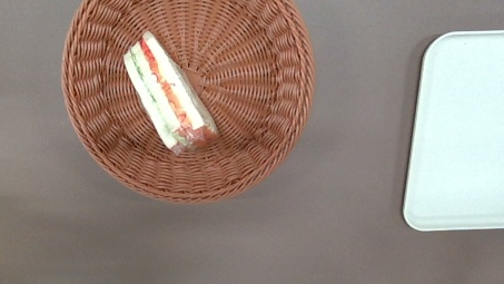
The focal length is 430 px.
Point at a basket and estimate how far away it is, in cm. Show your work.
Position in the image: (268, 136)
Edges: (61, 72), (313, 72)
Size in the image = 313 - 61 = 252 px
Actual size: about 28.9 cm
Depth = focal length * actual size / size in the image = 430 * 28.9 / 252 = 49.3 cm
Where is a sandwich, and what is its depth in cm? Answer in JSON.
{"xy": [169, 94], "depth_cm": 46.3}
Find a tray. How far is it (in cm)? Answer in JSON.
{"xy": [492, 130], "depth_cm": 56.9}
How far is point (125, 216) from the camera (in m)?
0.616
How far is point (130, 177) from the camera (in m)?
0.542
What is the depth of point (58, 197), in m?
0.607
